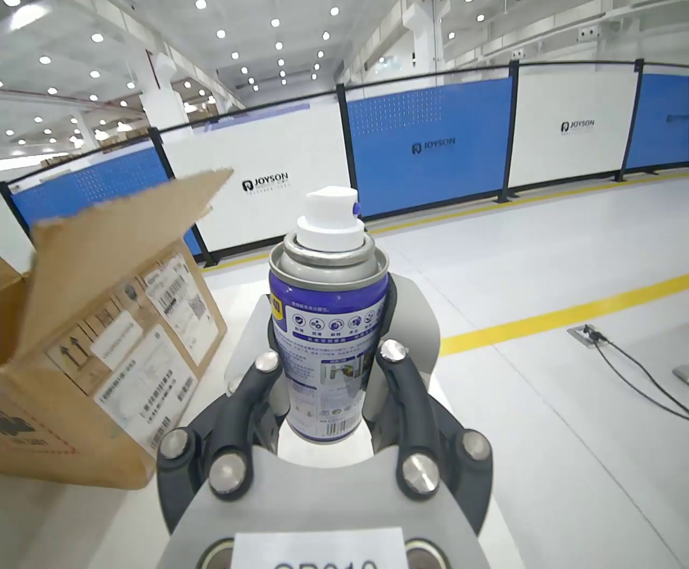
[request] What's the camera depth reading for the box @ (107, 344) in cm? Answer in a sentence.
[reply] From the lens, the box @ (107, 344) is about 22.1cm away.
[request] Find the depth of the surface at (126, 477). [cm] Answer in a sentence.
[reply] From the viewpoint of this photo, the surface at (126, 477) is 23.4cm away.
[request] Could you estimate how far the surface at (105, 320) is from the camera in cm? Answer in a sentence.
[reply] The depth of the surface at (105, 320) is 22.1cm.
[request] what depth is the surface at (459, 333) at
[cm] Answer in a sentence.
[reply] The z-distance from the camera to the surface at (459, 333) is 117.4cm.
